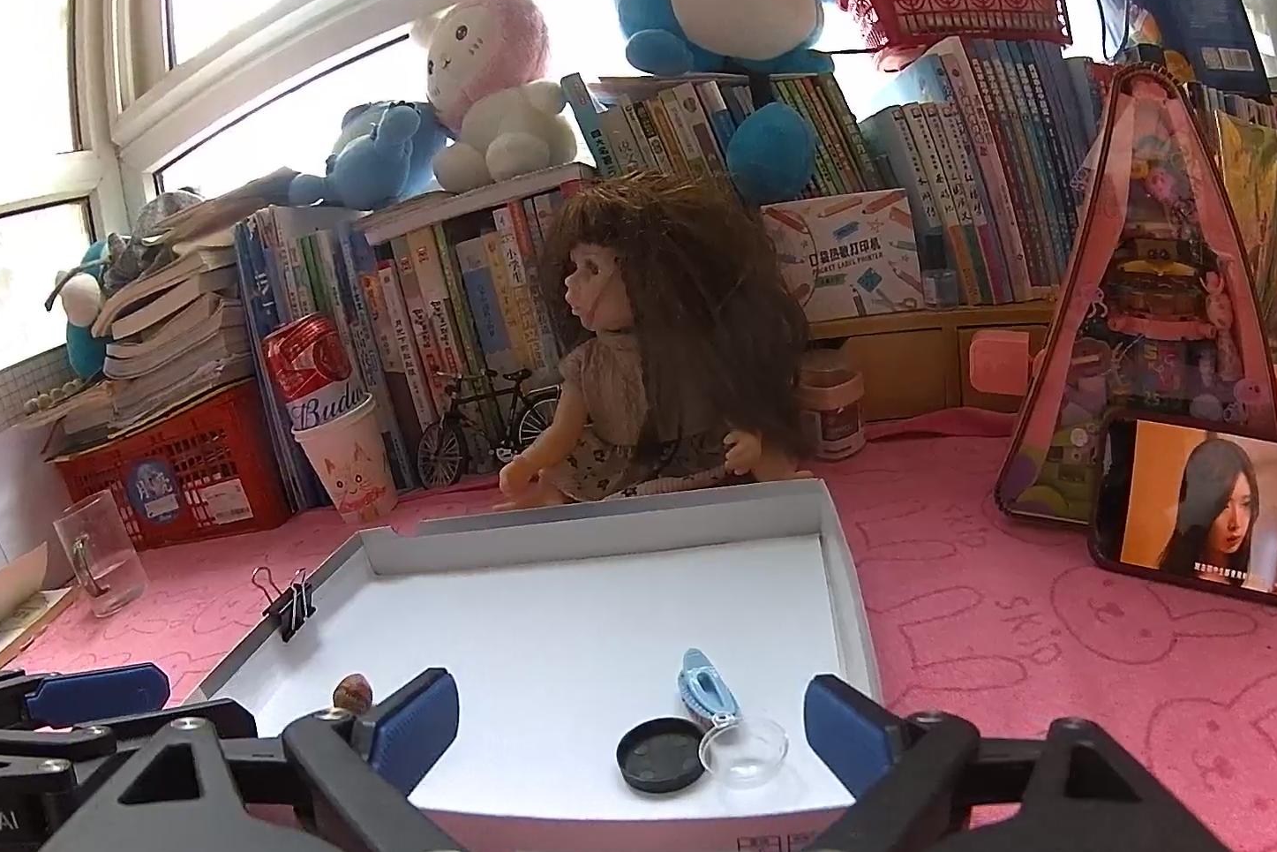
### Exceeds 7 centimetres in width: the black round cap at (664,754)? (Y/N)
N.

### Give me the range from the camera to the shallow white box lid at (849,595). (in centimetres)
26.2 centimetres.

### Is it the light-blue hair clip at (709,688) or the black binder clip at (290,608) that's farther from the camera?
The black binder clip.

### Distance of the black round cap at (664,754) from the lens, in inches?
9.2 inches.

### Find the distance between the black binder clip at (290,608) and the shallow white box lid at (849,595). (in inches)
11.8 inches.

